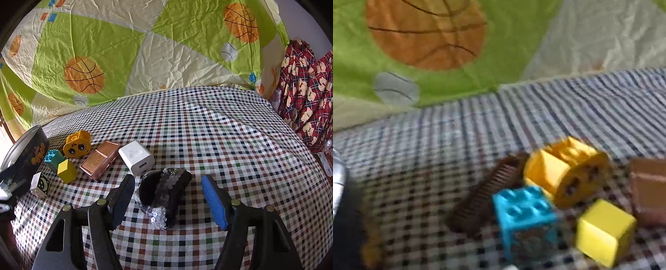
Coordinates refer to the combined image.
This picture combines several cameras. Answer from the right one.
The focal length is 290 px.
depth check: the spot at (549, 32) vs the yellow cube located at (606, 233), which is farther The spot at (549, 32).
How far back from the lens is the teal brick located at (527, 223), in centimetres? 15.7 centimetres.
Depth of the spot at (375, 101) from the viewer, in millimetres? 411 millimetres.
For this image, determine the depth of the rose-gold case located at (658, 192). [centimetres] 19.4 centimetres.
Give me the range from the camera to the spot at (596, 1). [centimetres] 40.5 centimetres.
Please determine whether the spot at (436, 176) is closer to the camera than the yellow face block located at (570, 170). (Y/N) N.
